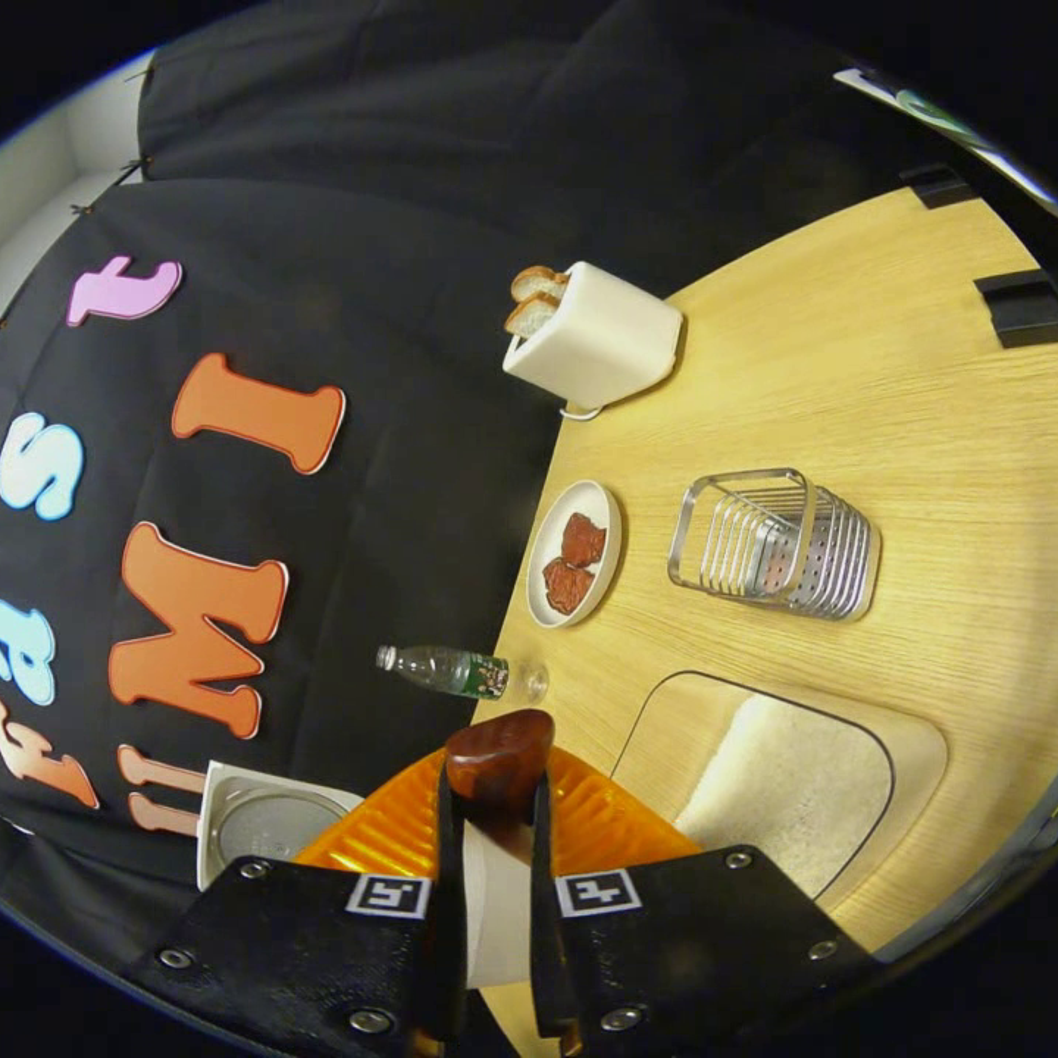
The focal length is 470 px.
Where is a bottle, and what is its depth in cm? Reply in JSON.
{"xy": [466, 673], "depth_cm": 53.4}
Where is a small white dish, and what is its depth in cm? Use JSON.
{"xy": [584, 497], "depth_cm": 60.3}
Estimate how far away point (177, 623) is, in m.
0.646
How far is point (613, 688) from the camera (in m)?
0.454
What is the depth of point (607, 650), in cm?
48.6
